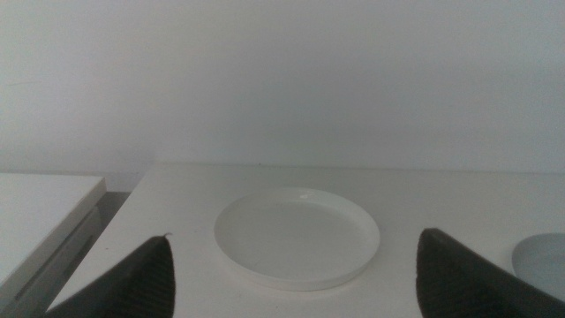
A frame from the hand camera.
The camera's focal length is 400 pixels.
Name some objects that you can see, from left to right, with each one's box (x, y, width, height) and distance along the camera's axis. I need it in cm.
- white cabinet: [0, 174, 106, 143], 50.4 cm
- white round plate: [215, 187, 165, 104], 47.2 cm
- white round plate: [512, 233, 53, 68], 44.1 cm

